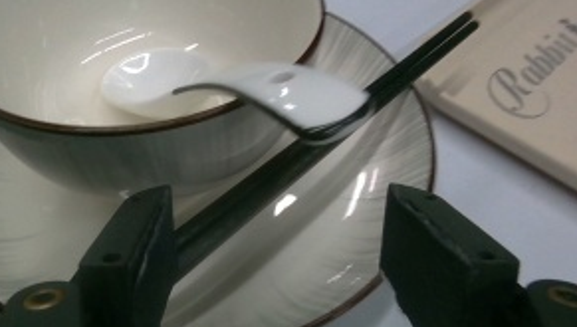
Operator: How far off is the white spoon at (264,88) from whoever took this picture (m)? No need to be exact.
Robot: 0.09
Operator: Give me the depth of the chopsticks at (413,62). Measure in m. No need to be exact.
Robot: 0.19
Operator: What's the range from the camera to the point at (562,32) (m)? No need to be exact.
Robot: 0.27
Operator: Give the 3D distance separating the point at (562,32) and the chopsticks at (413,62). Measure in m. No need to be exact.
Robot: 0.14
Operator: What's the depth to the point at (48,135) (m)? No need to be exact.
Robot: 0.10
Operator: The point at (373,54) nearer to the lens than the point at (488,34)? Reply YES or NO.
Robot: YES
